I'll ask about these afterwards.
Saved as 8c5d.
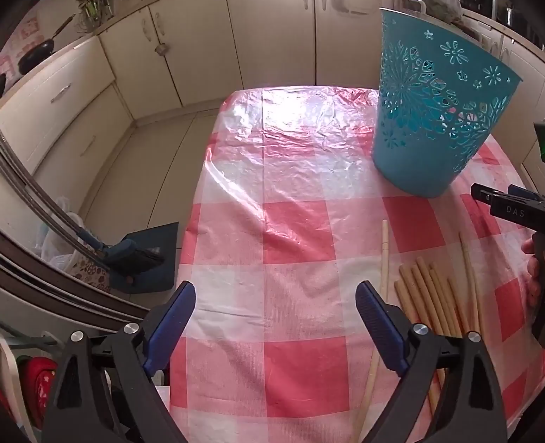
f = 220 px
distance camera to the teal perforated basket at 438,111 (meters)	0.102
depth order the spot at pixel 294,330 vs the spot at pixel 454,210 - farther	spot at pixel 454,210
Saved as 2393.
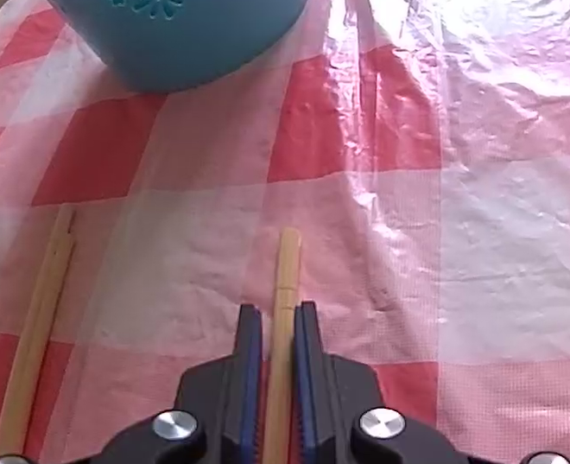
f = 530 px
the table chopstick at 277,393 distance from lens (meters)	0.120
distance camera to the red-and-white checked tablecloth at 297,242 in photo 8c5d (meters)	0.167
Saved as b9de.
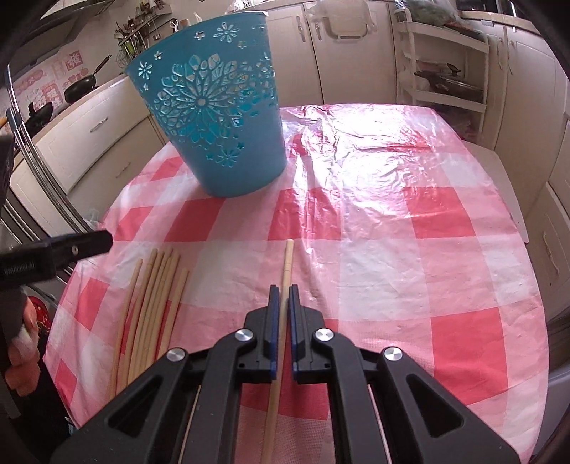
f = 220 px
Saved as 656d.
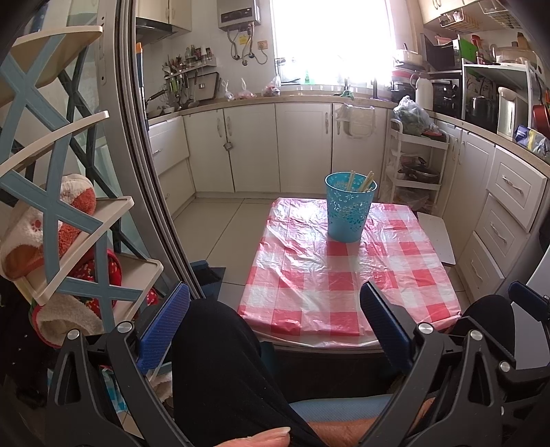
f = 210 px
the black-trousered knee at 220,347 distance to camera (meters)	0.234
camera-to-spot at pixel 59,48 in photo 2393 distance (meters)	0.280
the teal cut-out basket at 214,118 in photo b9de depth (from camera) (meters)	0.140
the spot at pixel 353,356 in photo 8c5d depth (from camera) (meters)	0.118
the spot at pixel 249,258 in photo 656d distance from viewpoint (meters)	1.158
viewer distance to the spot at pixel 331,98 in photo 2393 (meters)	0.175
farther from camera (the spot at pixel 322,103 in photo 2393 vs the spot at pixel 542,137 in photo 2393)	spot at pixel 322,103 in photo 2393
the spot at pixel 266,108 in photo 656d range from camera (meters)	1.253
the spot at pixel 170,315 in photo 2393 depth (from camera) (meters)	0.150
